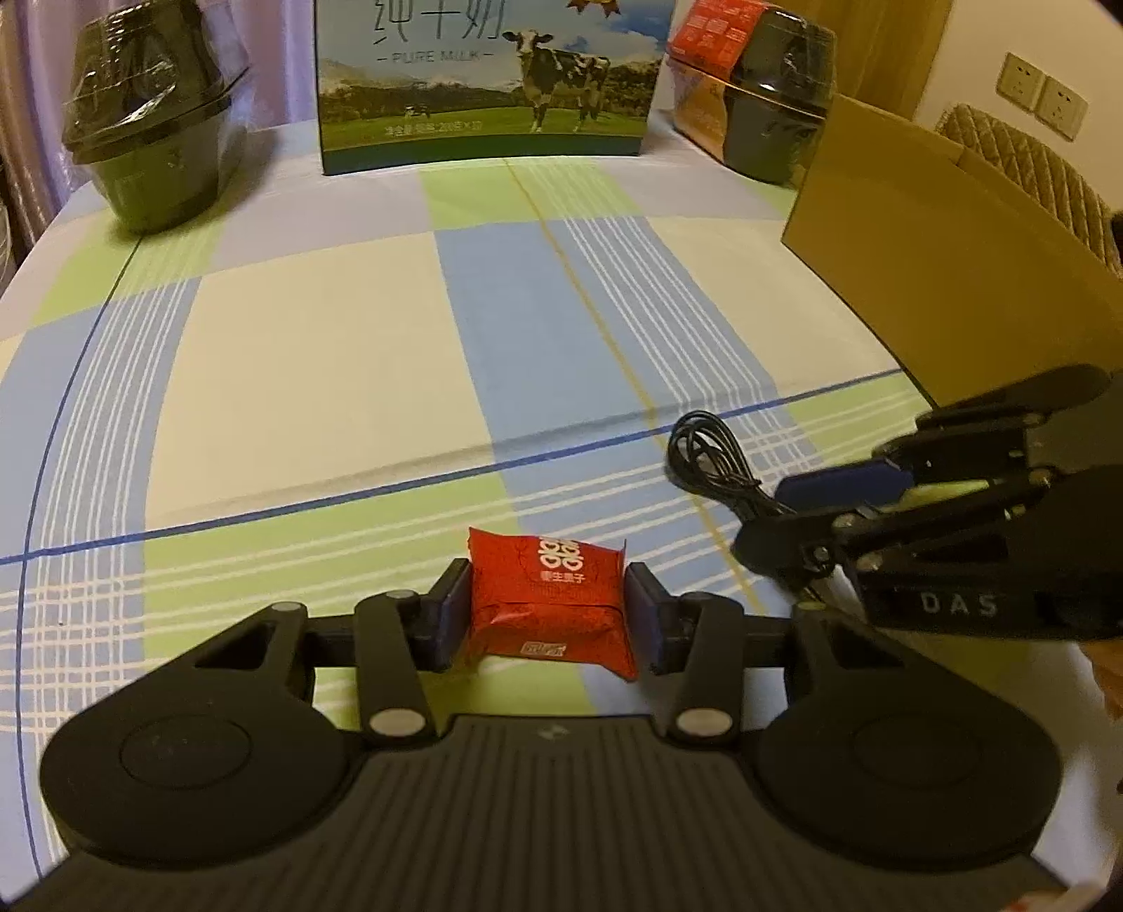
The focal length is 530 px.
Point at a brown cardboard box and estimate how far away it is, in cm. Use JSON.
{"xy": [933, 253], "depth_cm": 23.3}
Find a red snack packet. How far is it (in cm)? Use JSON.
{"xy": [552, 604], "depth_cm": 13.9}
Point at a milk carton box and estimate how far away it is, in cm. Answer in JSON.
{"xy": [485, 78], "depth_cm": 31.8}
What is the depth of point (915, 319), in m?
0.26
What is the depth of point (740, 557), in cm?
18.5
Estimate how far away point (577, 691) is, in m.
0.15
